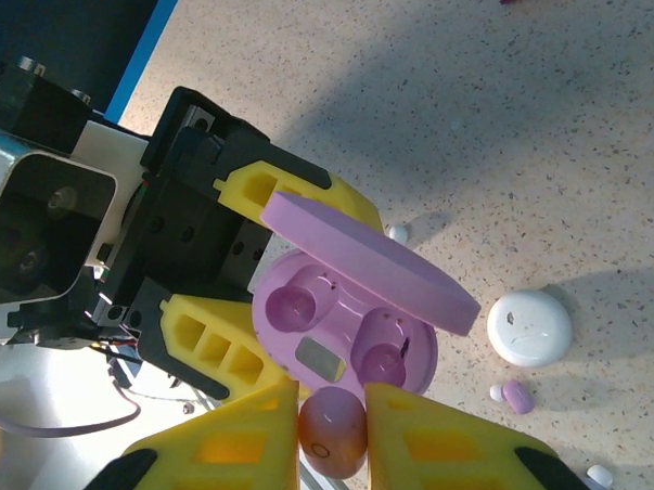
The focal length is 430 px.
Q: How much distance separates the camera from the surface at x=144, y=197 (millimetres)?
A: 153 mm.
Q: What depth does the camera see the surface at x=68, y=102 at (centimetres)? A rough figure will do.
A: 11 cm.
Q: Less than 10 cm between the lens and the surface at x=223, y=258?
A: No.
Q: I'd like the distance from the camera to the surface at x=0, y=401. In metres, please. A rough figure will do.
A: 0.67 m.
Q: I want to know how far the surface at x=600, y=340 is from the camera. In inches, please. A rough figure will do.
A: 10 in.
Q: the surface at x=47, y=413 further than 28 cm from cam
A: Yes.
